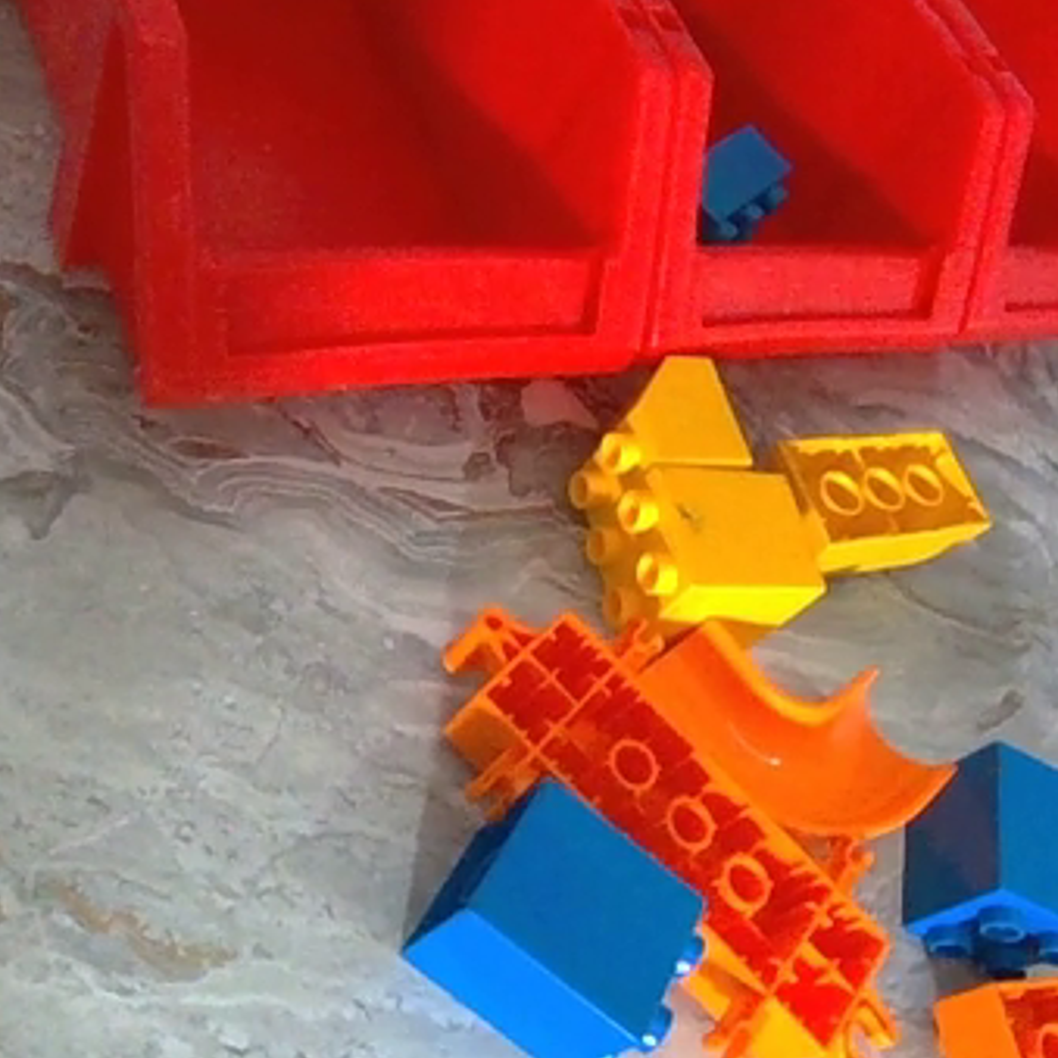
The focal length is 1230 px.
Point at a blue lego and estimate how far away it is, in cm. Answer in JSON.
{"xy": [560, 934], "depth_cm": 20.9}
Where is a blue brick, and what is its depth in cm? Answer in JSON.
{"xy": [741, 170], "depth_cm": 34.4}
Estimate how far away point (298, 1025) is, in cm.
21.4
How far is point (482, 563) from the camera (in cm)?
28.2
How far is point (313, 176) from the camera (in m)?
0.314
